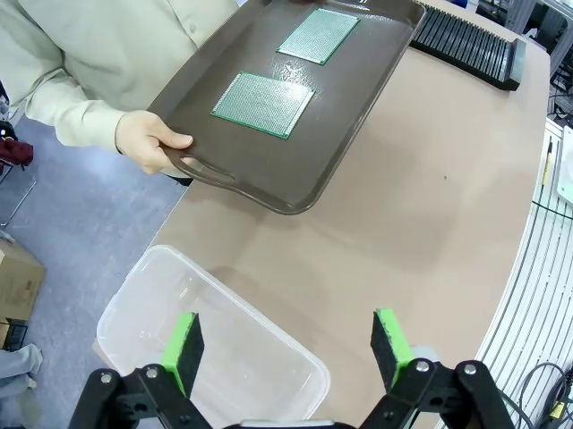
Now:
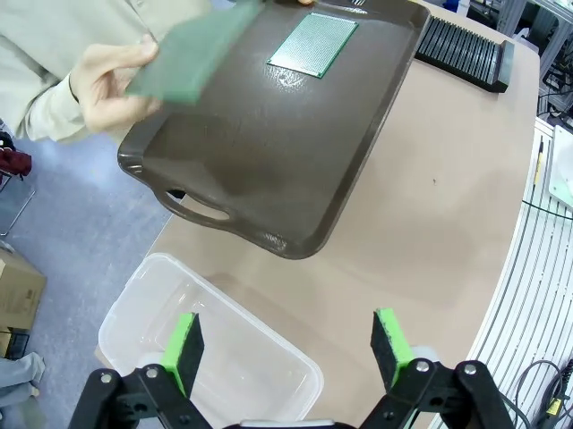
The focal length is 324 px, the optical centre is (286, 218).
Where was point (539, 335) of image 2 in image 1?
[544, 337]
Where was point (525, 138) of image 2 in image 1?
[535, 137]
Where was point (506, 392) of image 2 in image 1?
[510, 394]
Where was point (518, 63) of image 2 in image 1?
[530, 61]
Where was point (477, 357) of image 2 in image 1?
[483, 358]
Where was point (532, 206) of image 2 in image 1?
[540, 207]
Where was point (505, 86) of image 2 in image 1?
[517, 84]
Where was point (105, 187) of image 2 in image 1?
[107, 178]
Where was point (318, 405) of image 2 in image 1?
[324, 404]
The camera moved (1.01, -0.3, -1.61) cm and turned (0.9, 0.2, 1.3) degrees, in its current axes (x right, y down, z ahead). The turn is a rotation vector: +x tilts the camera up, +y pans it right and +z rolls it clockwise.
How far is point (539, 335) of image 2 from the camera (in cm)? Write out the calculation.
In image 1: (544, 337)
Lens distortion: too large to triangulate
Depth ≈ 54.1 cm
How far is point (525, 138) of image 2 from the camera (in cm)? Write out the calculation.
In image 1: (535, 137)
Lens distortion: too large to triangulate
Depth ≈ 55.5 cm
